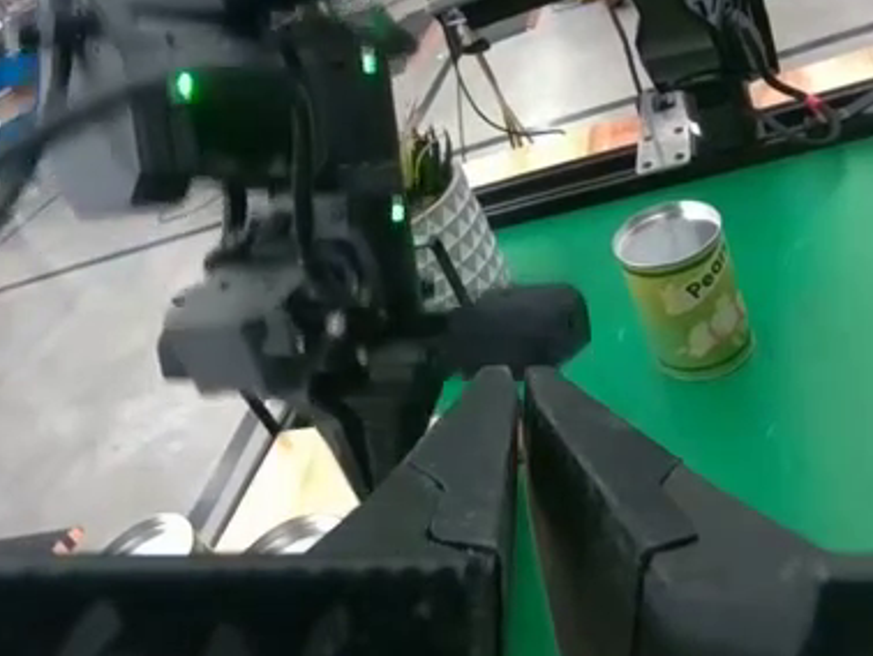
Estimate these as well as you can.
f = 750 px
[request] 4 cm of clearance, enough for the can @ (670, 250)?
A) No
B) Yes
[reply] A) No
[request] longest dimension the can @ (670, 250)
A) 11.8 cm
B) 6.6 cm
C) 3.7 cm
D) 20.9 cm
[reply] A) 11.8 cm
[request] depth from camera for the can @ (670, 250)
A) 30.0 cm
B) 48.1 cm
C) 18.8 cm
[reply] B) 48.1 cm
